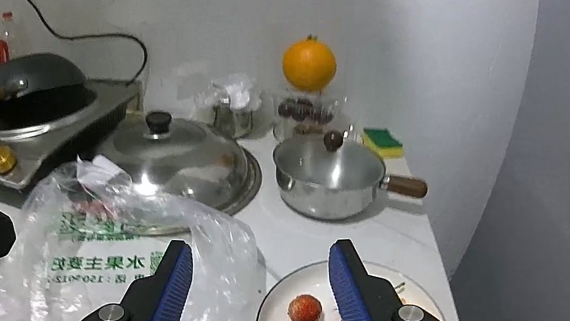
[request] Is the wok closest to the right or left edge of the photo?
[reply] Left.
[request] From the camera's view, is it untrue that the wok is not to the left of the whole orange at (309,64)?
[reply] Yes.
